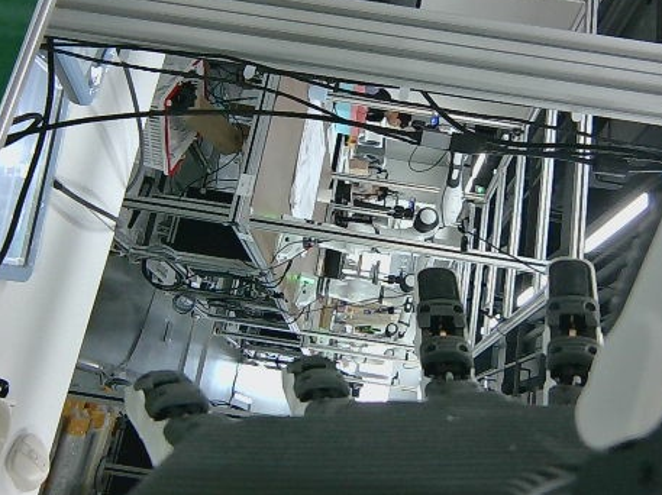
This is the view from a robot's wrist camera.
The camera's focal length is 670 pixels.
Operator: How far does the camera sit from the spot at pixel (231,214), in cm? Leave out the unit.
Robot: 233.4
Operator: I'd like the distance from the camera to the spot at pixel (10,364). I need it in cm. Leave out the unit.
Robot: 97.8
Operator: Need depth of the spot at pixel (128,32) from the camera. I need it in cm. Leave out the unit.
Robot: 55.7
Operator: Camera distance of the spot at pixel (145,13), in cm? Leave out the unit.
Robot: 55.4
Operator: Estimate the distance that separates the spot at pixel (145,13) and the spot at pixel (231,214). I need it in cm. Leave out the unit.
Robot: 179.1
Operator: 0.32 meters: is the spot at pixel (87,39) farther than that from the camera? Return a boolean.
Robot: True
